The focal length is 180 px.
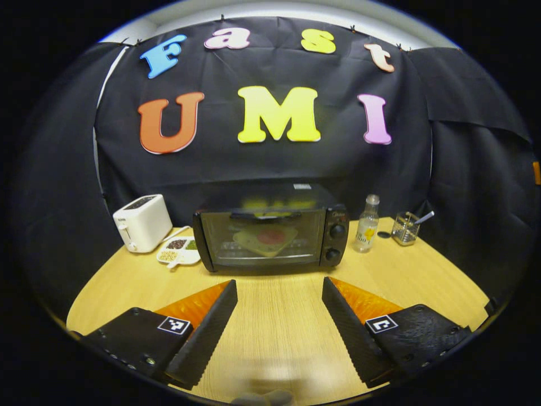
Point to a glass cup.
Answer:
[406,228]

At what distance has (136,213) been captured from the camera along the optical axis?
1.268 ft

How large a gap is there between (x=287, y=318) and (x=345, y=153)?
0.671 m

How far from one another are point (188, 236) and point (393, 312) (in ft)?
1.955

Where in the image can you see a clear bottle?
(367, 224)

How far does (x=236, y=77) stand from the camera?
55.3 centimetres

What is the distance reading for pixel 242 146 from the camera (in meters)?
0.625

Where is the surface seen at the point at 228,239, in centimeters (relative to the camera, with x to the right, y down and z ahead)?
(-8.5, 8.4, 34.9)

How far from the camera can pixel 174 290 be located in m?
0.319

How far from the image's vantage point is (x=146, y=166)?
22.63 inches

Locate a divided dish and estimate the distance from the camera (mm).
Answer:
[178, 251], 436 mm

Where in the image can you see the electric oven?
(271, 237)

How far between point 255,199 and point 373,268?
345mm

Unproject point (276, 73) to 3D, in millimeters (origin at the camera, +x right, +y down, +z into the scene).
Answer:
(13, -611, 565)

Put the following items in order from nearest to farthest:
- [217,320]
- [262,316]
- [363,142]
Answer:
[217,320] → [262,316] → [363,142]

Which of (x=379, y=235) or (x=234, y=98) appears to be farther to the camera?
(x=234, y=98)

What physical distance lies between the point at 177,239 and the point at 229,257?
9.34 inches

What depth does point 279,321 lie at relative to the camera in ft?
0.840

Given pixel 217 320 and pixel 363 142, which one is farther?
pixel 363 142

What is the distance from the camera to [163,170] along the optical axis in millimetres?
592

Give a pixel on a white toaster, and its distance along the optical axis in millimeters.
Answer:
(142, 223), 401 millimeters

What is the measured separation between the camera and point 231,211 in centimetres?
32.6
